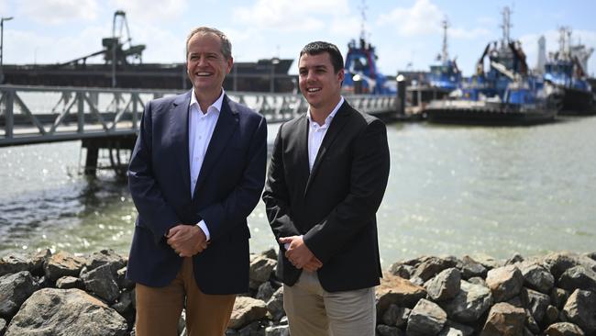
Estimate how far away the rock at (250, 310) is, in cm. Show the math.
Edge pixels: (231, 312), (267, 312)
Actual span ≈ 21.9 cm
Span in pixels = 267 - 231 = 36 px
Focal length ≈ 630 px
Distance = focal length · actual span / span in pixels = 630 · 21.9 / 36 = 383.2 cm
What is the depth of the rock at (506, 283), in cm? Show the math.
Edge pixels: (485, 282), (523, 282)
Actual span ≈ 26.1 cm
Span in pixels = 523 - 485 = 38 px
Distance = focal length · actual span / span in pixels = 630 · 26.1 / 38 = 432.7 cm
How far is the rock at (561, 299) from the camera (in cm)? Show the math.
Edge pixels: (563, 289), (554, 305)
Actual span ≈ 13.2 cm
Span in pixels = √((563 - 554)² + (305 - 289)²) = 18 px
Distance = focal length · actual span / span in pixels = 630 · 13.2 / 18 = 462.0 cm
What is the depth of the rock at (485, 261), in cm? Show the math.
Edge pixels: (471, 254), (498, 266)
Actual span ≈ 25.7 cm
Span in pixels = √((498 - 471)² + (266 - 254)²) = 30 px
Distance = focal length · actual span / span in pixels = 630 · 25.7 / 30 = 539.7 cm
